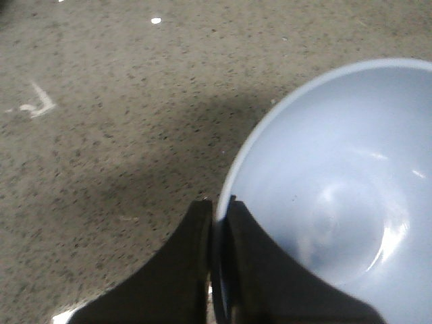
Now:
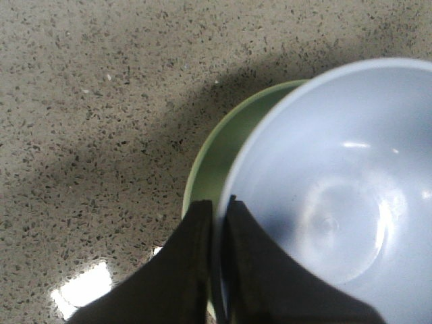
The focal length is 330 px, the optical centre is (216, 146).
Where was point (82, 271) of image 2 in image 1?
hidden
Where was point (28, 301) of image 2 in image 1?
hidden
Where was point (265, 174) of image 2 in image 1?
moved
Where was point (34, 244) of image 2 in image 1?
hidden
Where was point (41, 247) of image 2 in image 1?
hidden
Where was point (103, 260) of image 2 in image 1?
hidden
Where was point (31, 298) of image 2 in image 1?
hidden
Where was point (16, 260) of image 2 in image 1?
hidden
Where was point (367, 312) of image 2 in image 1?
on the gripper
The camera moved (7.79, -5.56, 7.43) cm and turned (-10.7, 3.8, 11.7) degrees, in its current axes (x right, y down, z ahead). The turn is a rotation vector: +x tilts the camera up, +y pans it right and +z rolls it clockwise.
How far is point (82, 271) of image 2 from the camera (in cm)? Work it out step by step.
Same point in image 1: hidden, so can't triangulate
Depth by eye ≈ 18.5 cm
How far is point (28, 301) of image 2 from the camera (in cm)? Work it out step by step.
Same point in image 1: hidden, so can't triangulate
Depth by eye ≈ 17.8 cm
